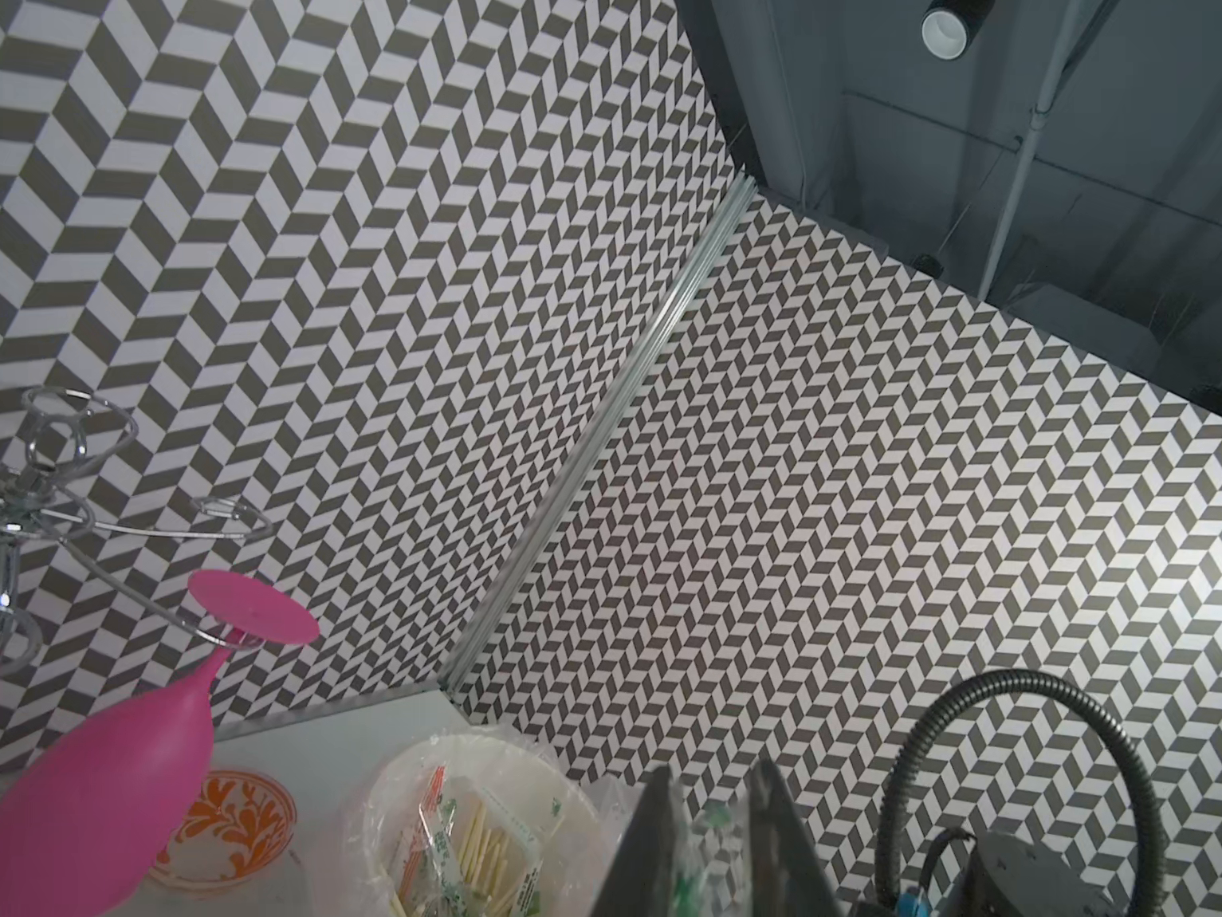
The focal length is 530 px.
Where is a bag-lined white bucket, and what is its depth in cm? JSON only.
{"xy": [387, 795], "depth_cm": 37.7}
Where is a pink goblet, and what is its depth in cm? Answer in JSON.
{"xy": [92, 795], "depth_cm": 30.0}
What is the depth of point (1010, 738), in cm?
62.8
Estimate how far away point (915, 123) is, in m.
2.19
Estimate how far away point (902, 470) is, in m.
0.71
